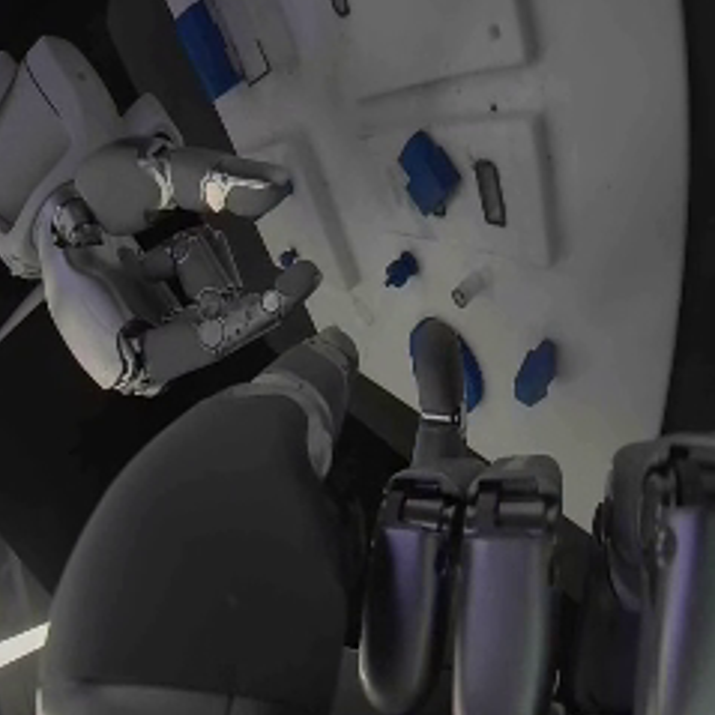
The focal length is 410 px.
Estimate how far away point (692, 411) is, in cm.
13.8
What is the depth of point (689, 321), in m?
0.121
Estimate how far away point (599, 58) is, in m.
0.092
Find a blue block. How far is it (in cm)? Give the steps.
Location: (432, 172)
Edge pixels: (406, 143), (445, 200)
Size in the image = √((445 − 406)² + (200 − 143)²) = 69 px
Real size ≈ 2.7 cm
Depth = focal length × real size / size in the image = 410 × 2.7 / 69 = 16.0 cm
